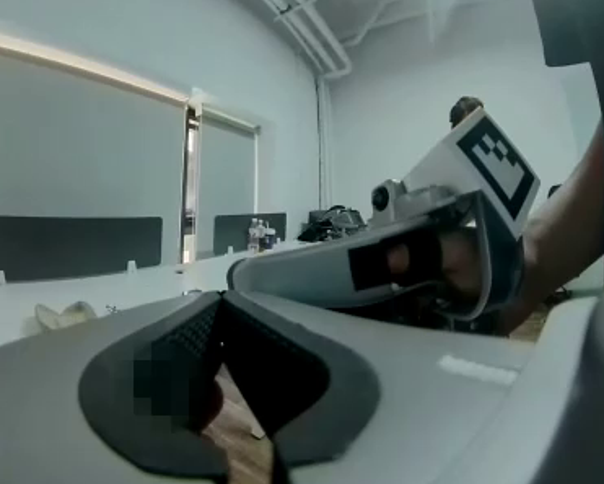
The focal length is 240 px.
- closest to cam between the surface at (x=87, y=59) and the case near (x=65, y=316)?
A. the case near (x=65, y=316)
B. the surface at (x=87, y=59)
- A.
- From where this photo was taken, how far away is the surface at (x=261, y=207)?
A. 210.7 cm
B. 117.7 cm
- A.
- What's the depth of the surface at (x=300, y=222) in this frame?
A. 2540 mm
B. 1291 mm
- A.
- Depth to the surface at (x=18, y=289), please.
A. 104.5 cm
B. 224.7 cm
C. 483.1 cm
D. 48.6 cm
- D.
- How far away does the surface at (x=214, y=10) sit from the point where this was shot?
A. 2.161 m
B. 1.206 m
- B.
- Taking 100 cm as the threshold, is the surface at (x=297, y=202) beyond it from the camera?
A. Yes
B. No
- A.
